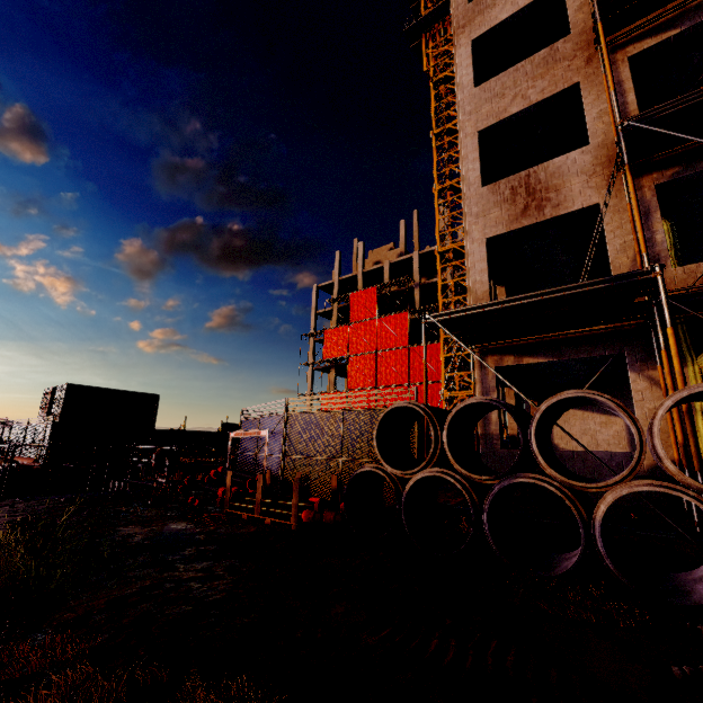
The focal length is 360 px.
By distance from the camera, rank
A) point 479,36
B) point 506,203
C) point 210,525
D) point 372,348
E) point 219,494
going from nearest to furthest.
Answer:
1. point 210,525
2. point 219,494
3. point 506,203
4. point 479,36
5. point 372,348

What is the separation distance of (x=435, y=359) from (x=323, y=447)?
2797 cm

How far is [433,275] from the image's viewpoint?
147 feet

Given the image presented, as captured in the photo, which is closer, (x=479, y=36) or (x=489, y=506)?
(x=489, y=506)

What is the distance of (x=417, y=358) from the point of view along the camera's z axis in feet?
120

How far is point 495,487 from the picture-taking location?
4.84 metres

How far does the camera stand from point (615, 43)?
32.6ft

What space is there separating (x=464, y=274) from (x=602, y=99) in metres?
28.9

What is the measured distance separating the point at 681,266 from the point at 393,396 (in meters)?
7.06

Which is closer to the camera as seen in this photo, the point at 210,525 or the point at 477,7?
the point at 210,525

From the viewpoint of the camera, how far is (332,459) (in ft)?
27.8

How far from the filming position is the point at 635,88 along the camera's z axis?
11.0 m

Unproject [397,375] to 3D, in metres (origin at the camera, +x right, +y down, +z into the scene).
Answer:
(4.75, 2.59, 37.57)

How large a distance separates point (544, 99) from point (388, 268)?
109 ft

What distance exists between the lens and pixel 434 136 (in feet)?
90.0

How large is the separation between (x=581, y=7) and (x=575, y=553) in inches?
581

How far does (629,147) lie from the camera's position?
27.3 feet

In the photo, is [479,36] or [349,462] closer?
[349,462]

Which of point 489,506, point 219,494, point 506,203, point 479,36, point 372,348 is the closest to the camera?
point 489,506

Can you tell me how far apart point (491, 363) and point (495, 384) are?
0.61 m

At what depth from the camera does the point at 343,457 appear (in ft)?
27.3

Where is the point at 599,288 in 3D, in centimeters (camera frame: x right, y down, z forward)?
(448, -112, 649)

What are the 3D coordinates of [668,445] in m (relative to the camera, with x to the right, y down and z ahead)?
(6.60, 1.97, 7.44)
